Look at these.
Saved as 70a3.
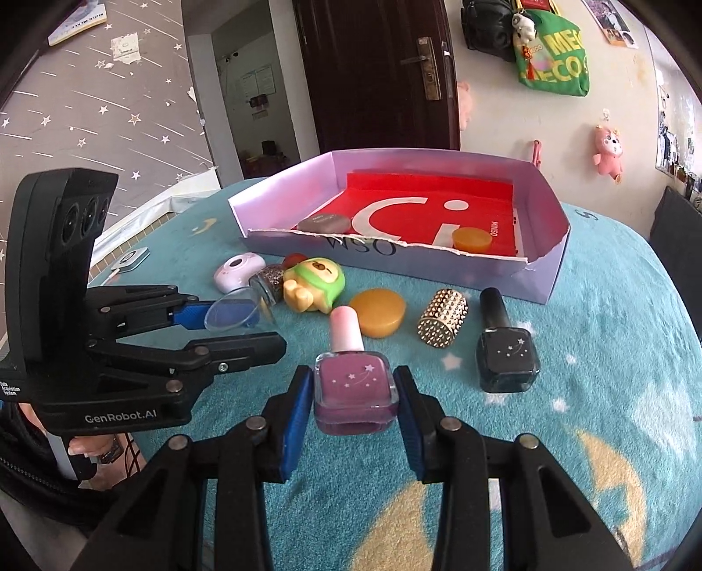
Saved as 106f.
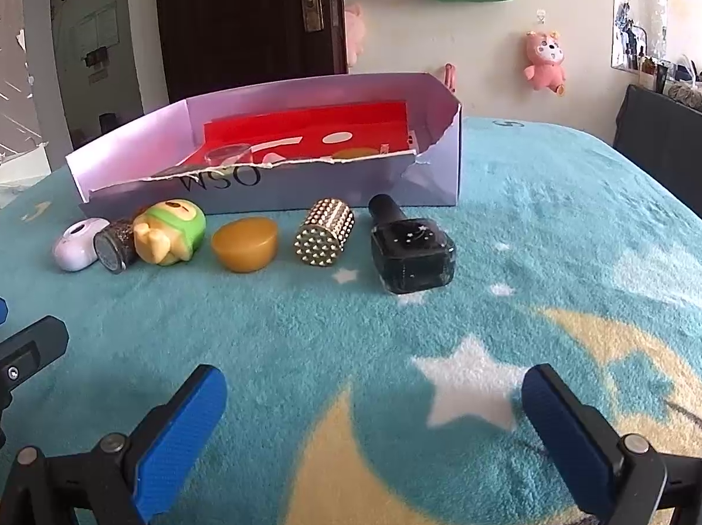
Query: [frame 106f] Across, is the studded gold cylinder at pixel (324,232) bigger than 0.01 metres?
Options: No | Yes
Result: Yes
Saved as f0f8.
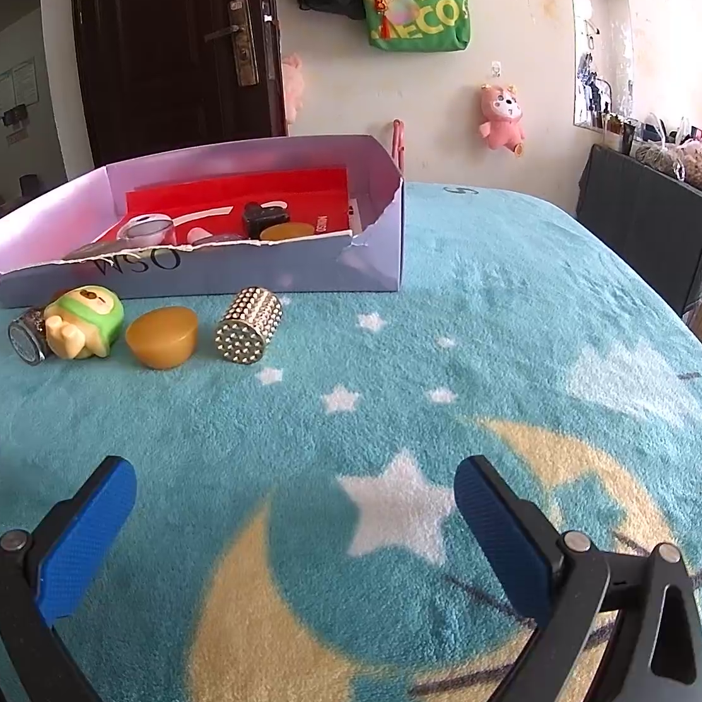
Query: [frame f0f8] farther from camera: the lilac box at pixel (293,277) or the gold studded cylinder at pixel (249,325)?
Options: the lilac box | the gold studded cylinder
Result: the lilac box
